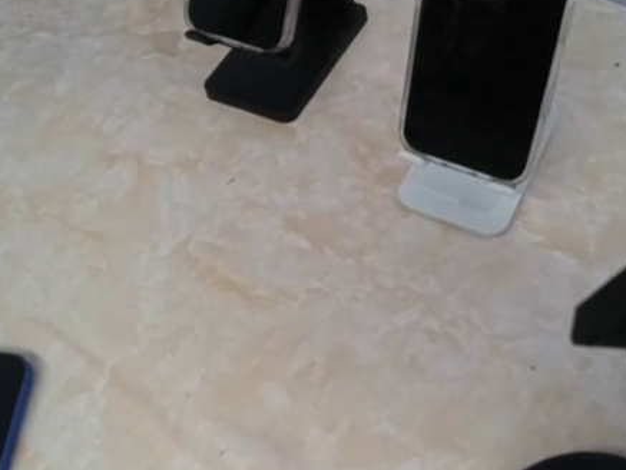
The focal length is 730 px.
Report the depth value at the spot at pixel <143, 19>. In cm, please. A rough figure will do.
Answer: 54 cm
Report the depth value at the spot at pixel <623, 275>. In cm, please. A rough figure will do.
Answer: 14 cm
Report the depth value at the spot at pixel <546, 182>. In cm, please. A rough figure will do.
Answer: 41 cm
Report the depth value at the spot at pixel <472, 449>. In cm, please. A rough figure will do.
Answer: 34 cm
Report the depth value at the spot at pixel <530, 40>. In cm, please. A rough figure will do.
Answer: 33 cm
